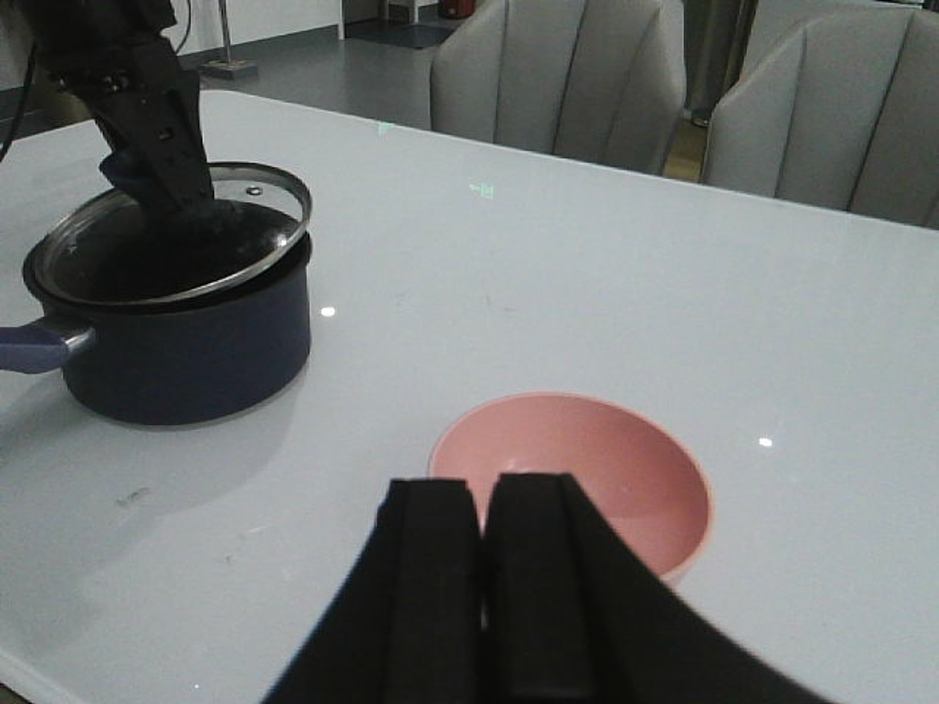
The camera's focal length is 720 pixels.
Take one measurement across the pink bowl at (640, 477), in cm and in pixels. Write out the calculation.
Physical size ≈ 13.1 cm
Opposite edges: (446, 432), (711, 515)
Apparent size = √((711 − 446)² + (515 − 432)²) = 278 px
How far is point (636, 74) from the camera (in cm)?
127.8
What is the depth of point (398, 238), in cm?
70.5
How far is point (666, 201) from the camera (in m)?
0.822
